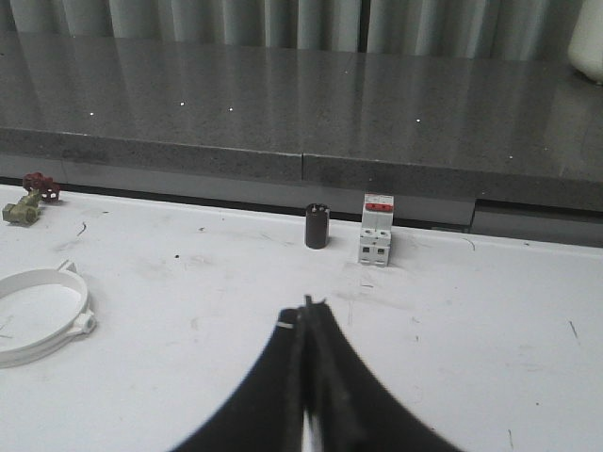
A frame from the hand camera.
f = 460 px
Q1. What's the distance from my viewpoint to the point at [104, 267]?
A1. 0.549m

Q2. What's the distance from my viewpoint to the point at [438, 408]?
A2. 0.392m

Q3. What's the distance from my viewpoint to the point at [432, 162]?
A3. 0.582m

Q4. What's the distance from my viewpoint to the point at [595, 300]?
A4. 0.510m

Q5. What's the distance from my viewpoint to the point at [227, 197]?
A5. 0.666m

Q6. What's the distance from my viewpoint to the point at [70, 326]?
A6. 0.448m

